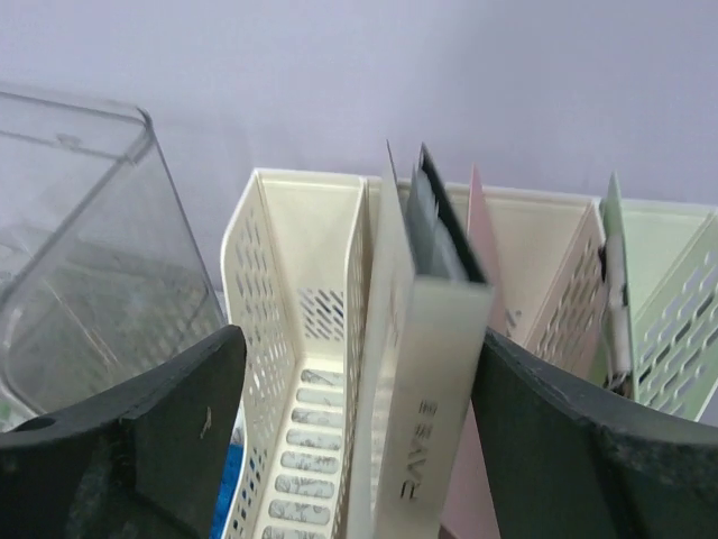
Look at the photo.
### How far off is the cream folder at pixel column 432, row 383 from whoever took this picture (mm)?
119 millimeters

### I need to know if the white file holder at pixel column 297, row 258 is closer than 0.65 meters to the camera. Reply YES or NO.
YES

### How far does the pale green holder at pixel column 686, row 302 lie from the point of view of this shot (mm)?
350 millimeters

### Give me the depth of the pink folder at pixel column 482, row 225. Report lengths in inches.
13.8 inches

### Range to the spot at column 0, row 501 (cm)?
5.1 centimeters

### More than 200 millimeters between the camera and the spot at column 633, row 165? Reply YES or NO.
YES

